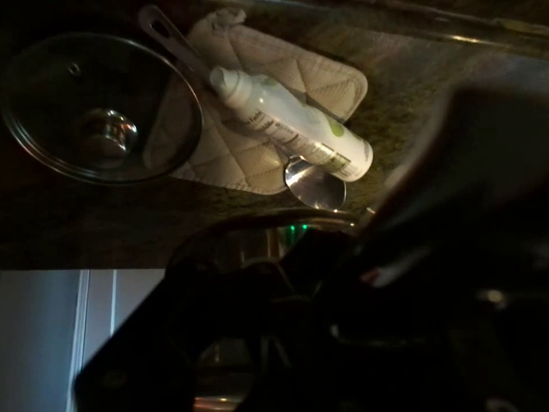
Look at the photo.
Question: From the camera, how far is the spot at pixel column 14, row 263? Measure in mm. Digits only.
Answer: 591

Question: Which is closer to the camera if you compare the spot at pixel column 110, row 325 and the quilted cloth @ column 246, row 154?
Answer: quilted cloth @ column 246, row 154

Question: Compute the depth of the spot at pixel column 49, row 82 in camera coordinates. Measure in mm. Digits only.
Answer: 368

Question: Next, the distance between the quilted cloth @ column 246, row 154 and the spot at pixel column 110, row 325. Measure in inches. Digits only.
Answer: 63

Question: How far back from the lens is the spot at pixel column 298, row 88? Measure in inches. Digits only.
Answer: 17

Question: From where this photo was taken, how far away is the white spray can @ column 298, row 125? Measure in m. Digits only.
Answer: 0.43

